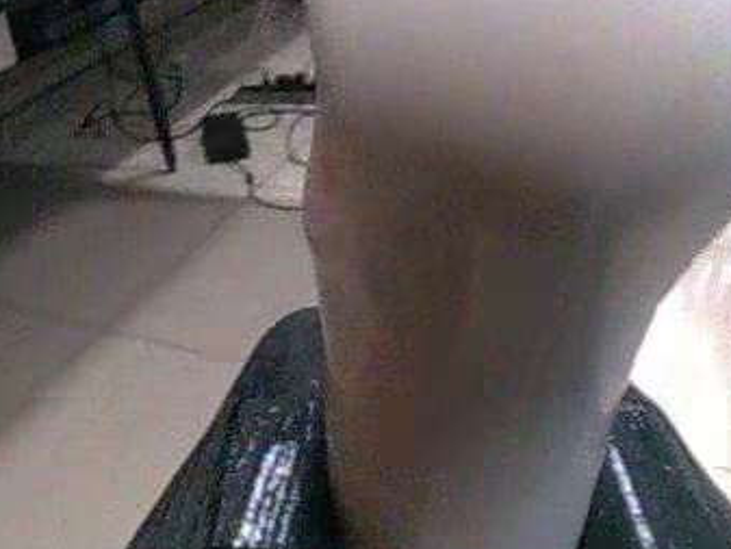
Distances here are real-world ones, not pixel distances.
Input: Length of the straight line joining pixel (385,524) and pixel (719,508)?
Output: About 2.6 cm.
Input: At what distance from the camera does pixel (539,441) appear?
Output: About 5.6 cm.
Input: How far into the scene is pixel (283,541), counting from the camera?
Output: About 6.0 cm.
